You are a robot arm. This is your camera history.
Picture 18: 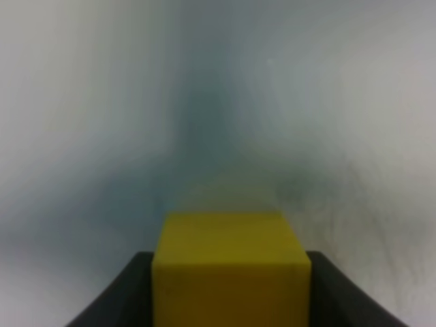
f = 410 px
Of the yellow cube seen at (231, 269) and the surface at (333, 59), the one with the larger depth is the surface at (333, 59).
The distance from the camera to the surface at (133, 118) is 15 cm.
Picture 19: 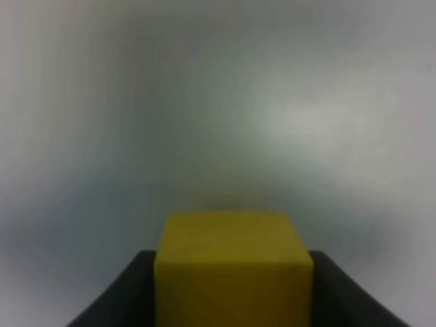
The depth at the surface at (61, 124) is 16 cm.
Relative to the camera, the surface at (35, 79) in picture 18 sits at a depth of 15 cm.
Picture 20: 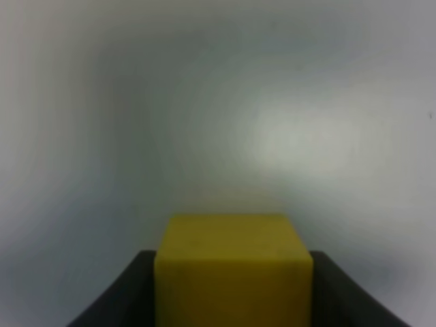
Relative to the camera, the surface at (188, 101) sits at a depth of 15 cm.
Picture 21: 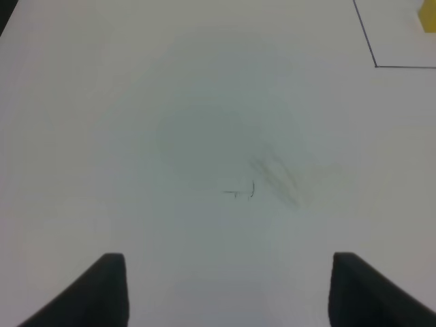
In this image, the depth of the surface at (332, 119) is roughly 46 cm.
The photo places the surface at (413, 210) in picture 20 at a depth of 15 cm.
